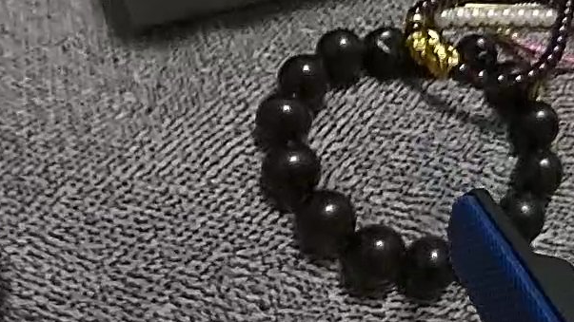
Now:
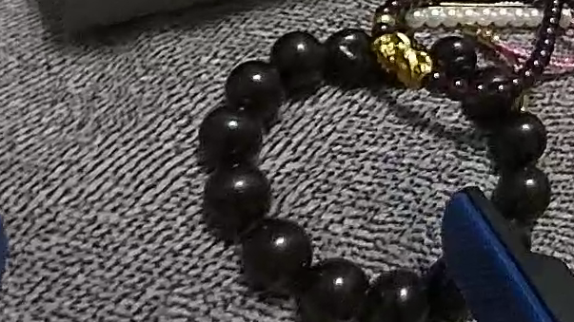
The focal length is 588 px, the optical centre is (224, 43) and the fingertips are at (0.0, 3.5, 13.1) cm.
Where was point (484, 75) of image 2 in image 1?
[504, 68]
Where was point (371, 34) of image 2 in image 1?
[404, 31]
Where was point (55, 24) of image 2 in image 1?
[118, 21]
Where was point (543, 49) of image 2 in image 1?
[556, 46]
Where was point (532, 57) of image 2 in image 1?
[546, 53]
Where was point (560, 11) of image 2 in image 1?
[572, 12]
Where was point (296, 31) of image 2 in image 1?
[338, 29]
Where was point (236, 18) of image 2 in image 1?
[283, 17]
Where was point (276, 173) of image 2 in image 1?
[324, 152]
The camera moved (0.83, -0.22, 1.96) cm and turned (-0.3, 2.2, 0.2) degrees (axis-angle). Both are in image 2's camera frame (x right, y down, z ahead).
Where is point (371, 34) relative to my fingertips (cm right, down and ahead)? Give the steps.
In image 1: (404, 31)
Lens distortion: small
Without the rotation = (404, 31) rotated by (0.3, -2.2, -0.2) degrees = (380, 27)
Parallax in x = 380 - 371 = 9 px, too small to triangulate
Depth by eye ≈ 15.1 cm
Right of the camera = (x - centre x) * depth / focal length = (371 - 224) * 15.1 / 588 = 3.8 cm
Down from the camera = (y - centre y) * depth / focal length = (34 - 43) * 15.1 / 588 = -0.2 cm
From the fingertips = (right, down, depth) - fingertips = (3.8, -0.2, 15.1) - (0.0, 3.5, 13.1) = (3.8, -3.7, 2.0) cm
Is that point where the fingertips would close? no
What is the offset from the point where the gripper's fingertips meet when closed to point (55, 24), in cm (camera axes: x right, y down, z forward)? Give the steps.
In image 1: (118, 21)
Lens distortion: too large to triangulate
Depth by eye ≈ 16.8 cm
Right of the camera ≈ -5.0 cm
Down from the camera ≈ -0.6 cm
From the fingertips = (right, down, depth) - fingertips = (-5.0, -0.6, 16.8) - (0.0, 3.5, 13.1) = (-5.0, -4.1, 3.7) cm
Is that point where the fingertips would close? no
